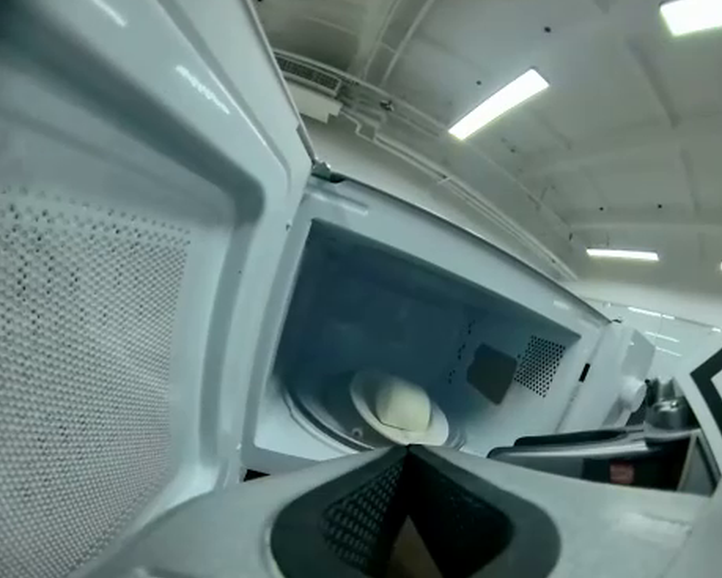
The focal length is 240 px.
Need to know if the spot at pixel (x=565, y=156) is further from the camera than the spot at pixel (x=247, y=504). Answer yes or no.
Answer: yes
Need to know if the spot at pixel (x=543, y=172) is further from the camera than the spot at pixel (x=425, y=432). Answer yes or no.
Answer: yes
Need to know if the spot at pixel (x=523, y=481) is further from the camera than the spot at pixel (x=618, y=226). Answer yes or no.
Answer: no
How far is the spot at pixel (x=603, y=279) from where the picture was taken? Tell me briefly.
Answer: The spot at pixel (x=603, y=279) is at a depth of 3.20 m.
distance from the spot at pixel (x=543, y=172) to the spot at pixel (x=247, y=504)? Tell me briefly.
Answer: Going straight from the spot at pixel (x=543, y=172) to the spot at pixel (x=247, y=504) covers 4.48 m.
